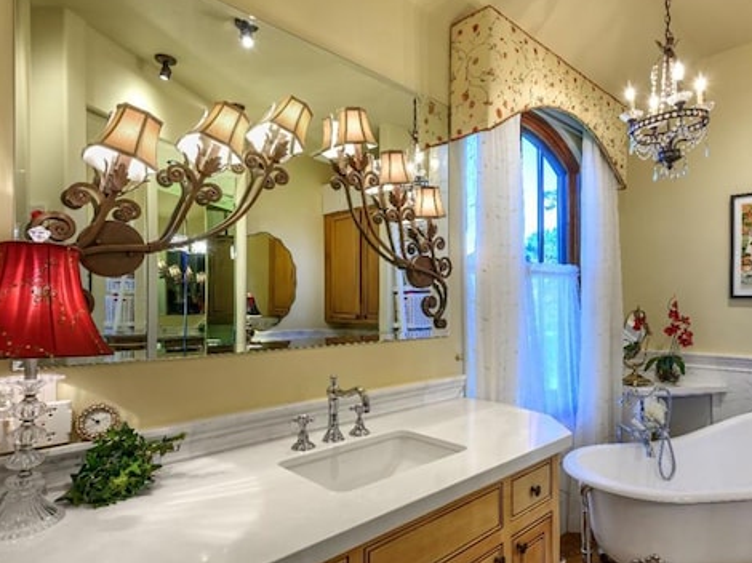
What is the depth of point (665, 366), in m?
3.082
